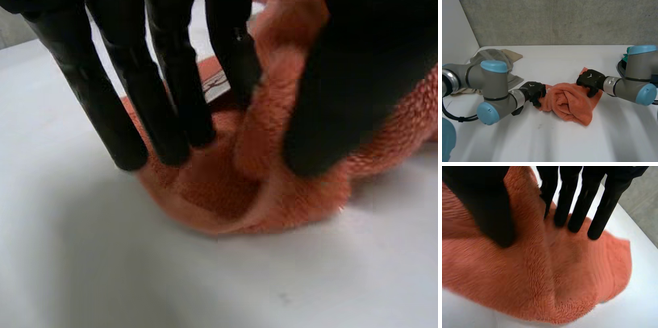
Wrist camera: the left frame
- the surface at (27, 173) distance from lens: 18.1 centimeters
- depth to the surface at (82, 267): 12.7 centimeters
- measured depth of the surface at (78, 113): 24.1 centimeters
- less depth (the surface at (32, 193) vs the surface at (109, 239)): The surface at (109, 239)
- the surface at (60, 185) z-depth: 16.9 centimeters
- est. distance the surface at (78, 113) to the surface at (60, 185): 9.0 centimeters
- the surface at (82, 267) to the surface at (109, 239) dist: 1.6 centimeters
